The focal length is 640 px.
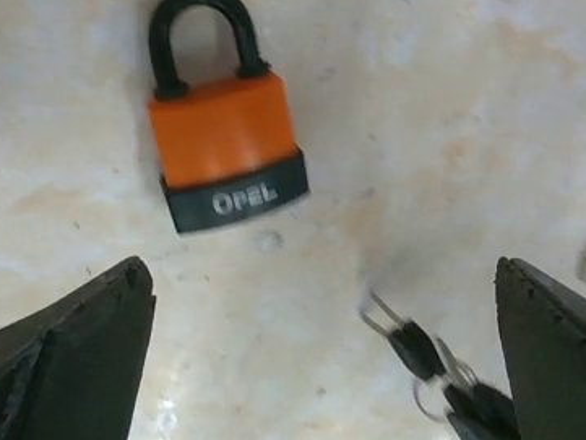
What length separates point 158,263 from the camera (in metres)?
0.228

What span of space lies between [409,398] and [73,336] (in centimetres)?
24.9

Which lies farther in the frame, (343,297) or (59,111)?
(343,297)

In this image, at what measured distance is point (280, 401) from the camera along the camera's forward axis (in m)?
0.287

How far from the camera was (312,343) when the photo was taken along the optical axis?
278 millimetres

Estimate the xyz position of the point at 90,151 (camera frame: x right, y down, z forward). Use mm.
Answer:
(-63, -21, 199)

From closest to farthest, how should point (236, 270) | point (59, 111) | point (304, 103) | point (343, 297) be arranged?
point (59, 111) → point (304, 103) → point (236, 270) → point (343, 297)

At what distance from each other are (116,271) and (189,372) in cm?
12.9

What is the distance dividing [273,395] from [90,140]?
0.144m

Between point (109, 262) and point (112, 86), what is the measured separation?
0.203 ft

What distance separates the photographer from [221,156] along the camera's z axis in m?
0.193

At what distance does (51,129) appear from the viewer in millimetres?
191

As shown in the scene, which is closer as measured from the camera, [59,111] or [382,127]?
[59,111]

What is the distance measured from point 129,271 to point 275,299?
0.124 meters

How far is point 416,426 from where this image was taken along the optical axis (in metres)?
0.338

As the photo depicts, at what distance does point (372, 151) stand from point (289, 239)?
0.046 metres

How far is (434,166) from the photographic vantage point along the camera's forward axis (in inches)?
10.10

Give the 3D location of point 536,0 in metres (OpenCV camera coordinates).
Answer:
(0.094, -0.085, 0.237)

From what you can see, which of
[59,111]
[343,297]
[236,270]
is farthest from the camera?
[343,297]

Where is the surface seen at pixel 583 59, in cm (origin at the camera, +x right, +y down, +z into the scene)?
(12.4, -6.8, 26.1)

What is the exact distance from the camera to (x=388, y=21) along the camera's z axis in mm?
217

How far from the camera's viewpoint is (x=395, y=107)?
0.235m

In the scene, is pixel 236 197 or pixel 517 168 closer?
pixel 236 197
